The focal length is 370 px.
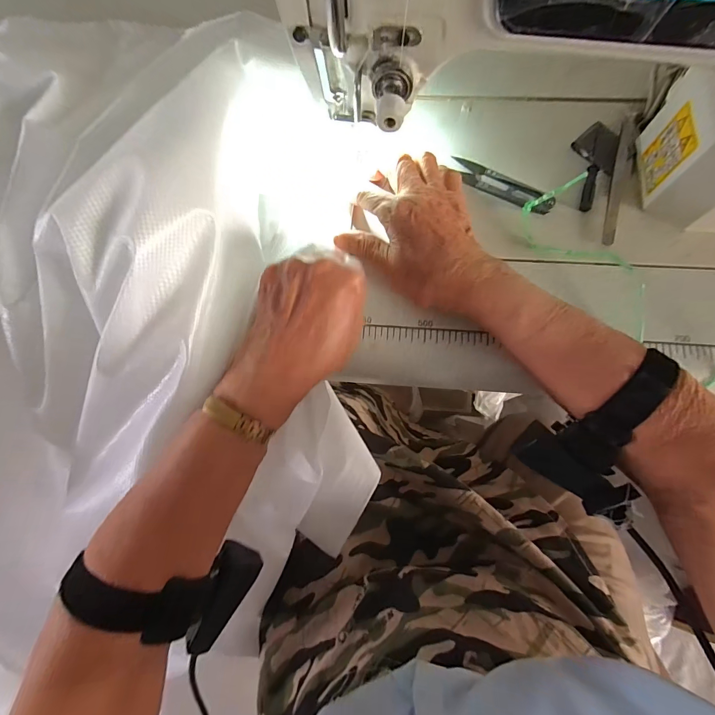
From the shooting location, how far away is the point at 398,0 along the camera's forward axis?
0.605ft

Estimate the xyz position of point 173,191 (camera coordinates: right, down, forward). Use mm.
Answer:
(-111, -100, 225)

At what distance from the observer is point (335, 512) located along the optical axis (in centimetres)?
41.2

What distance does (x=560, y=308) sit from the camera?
0.259 m

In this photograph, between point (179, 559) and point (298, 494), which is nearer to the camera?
point (179, 559)

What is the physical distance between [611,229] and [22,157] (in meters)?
0.462

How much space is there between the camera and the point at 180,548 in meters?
0.216

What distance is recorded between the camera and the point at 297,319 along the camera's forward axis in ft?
0.781

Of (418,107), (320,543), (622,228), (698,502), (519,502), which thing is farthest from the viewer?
(519,502)

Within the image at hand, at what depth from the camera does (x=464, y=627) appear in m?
0.313

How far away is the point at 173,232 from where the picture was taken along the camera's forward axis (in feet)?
0.743

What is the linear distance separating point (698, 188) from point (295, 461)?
0.380 meters

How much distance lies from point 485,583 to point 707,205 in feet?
1.213

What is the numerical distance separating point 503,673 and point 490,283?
260 millimetres

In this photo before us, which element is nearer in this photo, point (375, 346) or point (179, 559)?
point (179, 559)

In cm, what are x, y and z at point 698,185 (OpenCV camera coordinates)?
(25.8, -13.0, 28.1)

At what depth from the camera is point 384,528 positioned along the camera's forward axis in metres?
0.434

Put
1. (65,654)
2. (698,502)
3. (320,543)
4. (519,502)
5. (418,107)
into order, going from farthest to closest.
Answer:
1. (519,502)
2. (320,543)
3. (418,107)
4. (698,502)
5. (65,654)

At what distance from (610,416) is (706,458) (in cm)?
5.3

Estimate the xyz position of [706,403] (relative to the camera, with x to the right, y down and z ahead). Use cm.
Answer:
(21.3, 2.8, 22.7)

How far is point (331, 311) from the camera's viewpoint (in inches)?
9.47

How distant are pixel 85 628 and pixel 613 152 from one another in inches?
20.15

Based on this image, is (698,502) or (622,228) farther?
(622,228)
